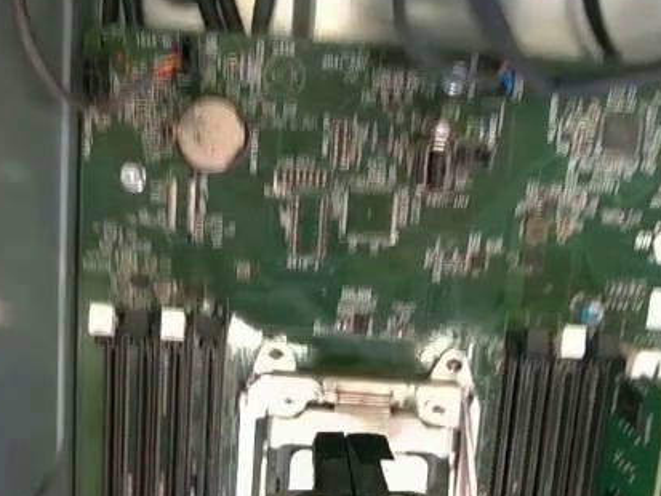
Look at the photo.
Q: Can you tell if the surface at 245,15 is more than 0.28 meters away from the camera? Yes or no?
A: No.
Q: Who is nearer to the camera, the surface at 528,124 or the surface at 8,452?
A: surface at 8,452
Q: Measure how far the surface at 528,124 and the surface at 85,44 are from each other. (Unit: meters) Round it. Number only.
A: 0.14
